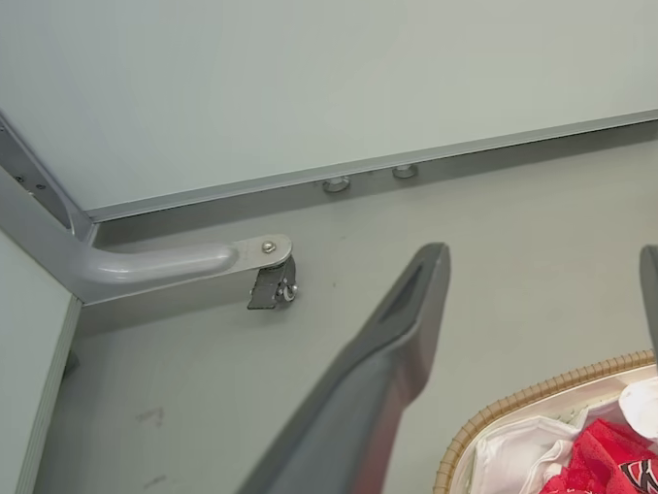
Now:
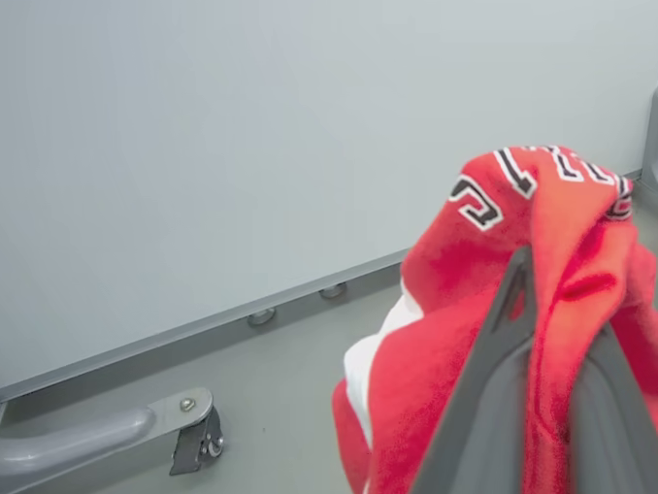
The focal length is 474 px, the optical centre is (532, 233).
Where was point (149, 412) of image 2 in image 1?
[233, 249]
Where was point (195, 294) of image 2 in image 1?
[281, 148]
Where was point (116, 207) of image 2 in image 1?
[221, 43]
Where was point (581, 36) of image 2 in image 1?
out of view
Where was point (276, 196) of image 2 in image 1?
[369, 59]
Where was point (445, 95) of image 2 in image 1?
out of view
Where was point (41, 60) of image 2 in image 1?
out of view
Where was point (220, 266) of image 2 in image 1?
[308, 123]
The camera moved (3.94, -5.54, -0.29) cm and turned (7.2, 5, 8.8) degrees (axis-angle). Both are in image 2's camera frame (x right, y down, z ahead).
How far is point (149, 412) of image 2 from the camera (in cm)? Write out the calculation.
In image 1: (233, 249)
Lens distortion: too large to triangulate
Depth ≈ 47.5 cm
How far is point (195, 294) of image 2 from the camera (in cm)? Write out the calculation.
In image 1: (281, 148)
Lens distortion: too large to triangulate
Depth ≈ 55.4 cm
